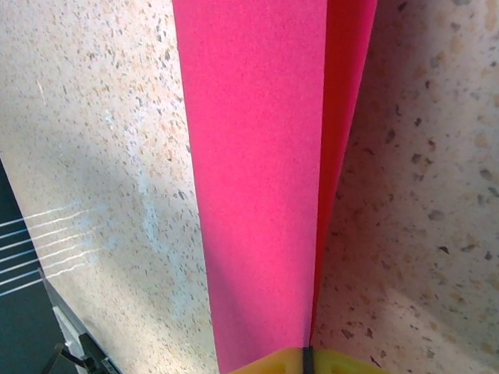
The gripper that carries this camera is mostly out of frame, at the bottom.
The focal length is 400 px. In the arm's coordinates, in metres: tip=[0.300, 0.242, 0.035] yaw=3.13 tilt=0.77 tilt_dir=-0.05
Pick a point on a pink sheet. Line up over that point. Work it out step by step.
Pink sheet: pixel (244, 160)
Spot straight below the gripper: (379, 313)
Gap right in the image: about -0.050 m
Gap up in the image: about 0.035 m
Image right, in the arm's axes = (cos(yaw), sin(yaw)) = (cos(3.13), sin(3.13)) = (-1.000, 0.012)
Image up, in the arm's axes = (-sin(yaw), cos(yaw)) = (-0.012, -1.000)
Move = gap right * image right + gap up * image up = -0.050 * (-1.000, 0.012) + 0.035 * (-0.012, -1.000) = (0.050, -0.036) m
New position = tip + move = (0.300, 0.242) + (0.050, -0.036) = (0.350, 0.206) m
Distance to move = sqrt(0.050^2 + (-0.036)^2) = 0.062 m
Lined up before the move (within 0.02 m)? 0.062 >= 0.02, so no
